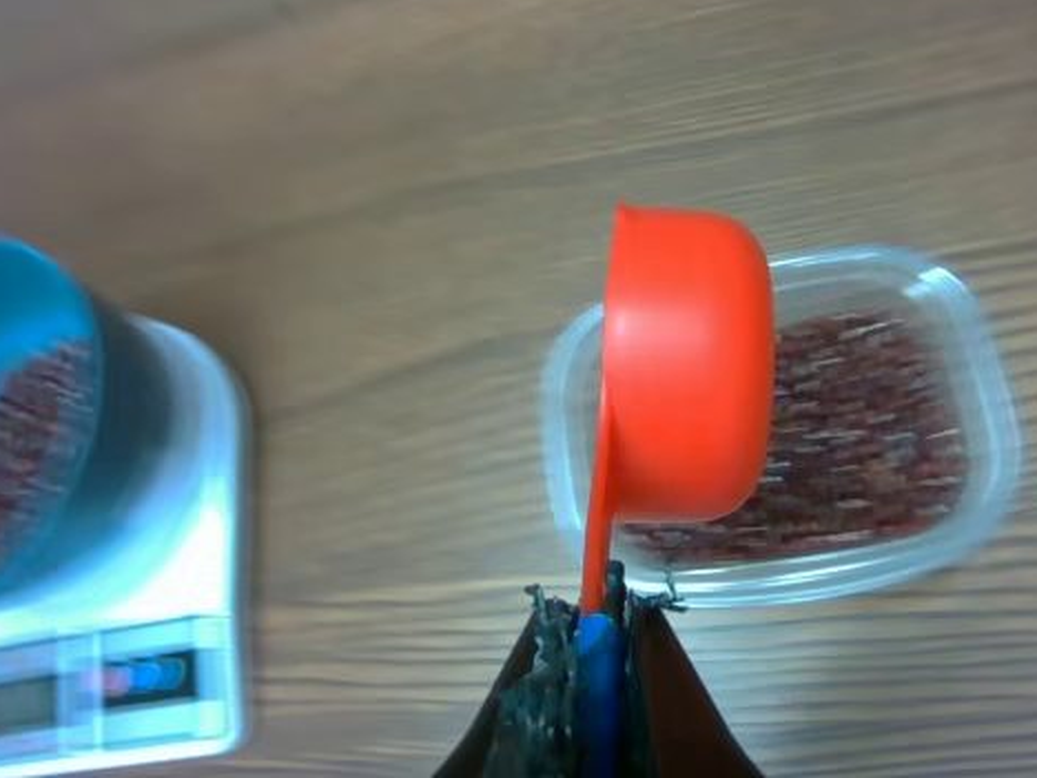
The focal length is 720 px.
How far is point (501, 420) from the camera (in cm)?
35.4
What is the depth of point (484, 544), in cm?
33.8
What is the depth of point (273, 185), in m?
0.430
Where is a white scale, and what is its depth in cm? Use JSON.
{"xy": [85, 679], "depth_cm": 34.0}
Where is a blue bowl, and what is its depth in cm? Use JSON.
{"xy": [1, 304], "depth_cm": 35.1}
